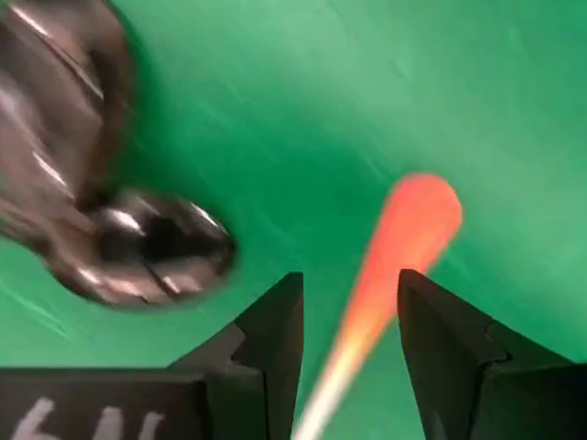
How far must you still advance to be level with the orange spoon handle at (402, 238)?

1.1in

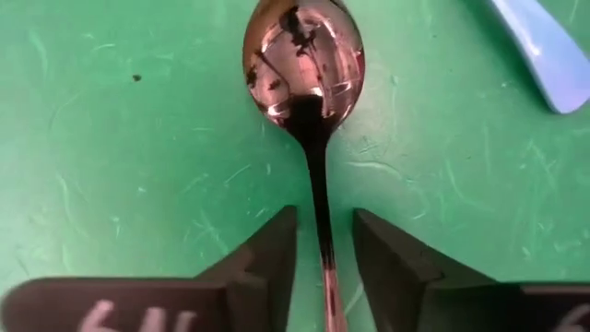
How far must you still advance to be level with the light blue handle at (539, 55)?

0.2in

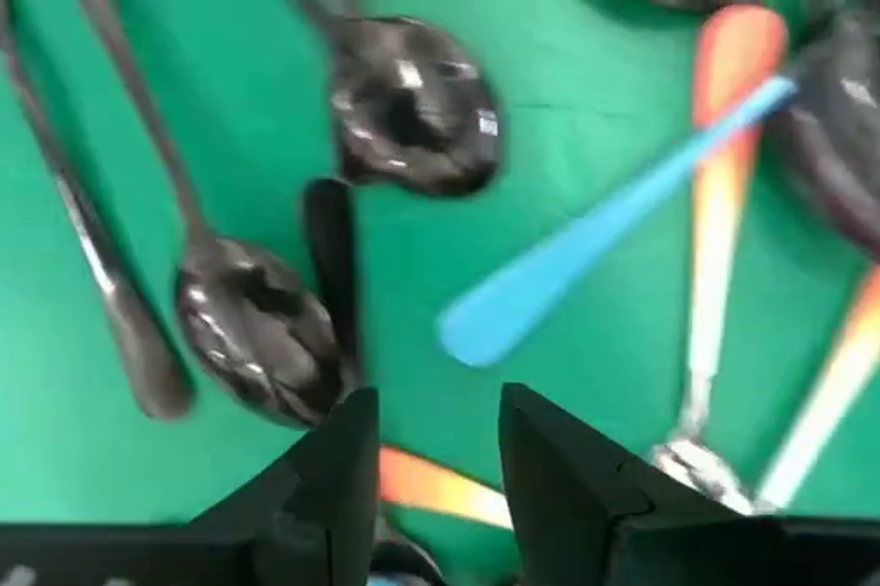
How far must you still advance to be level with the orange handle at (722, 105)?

2.5in

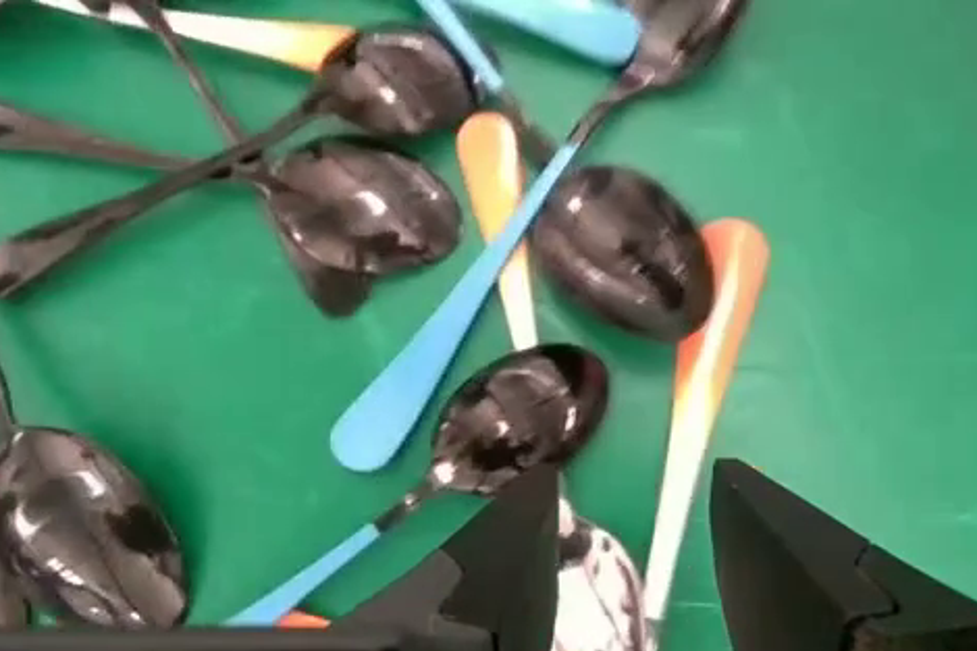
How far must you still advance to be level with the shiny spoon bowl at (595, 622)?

1.5in

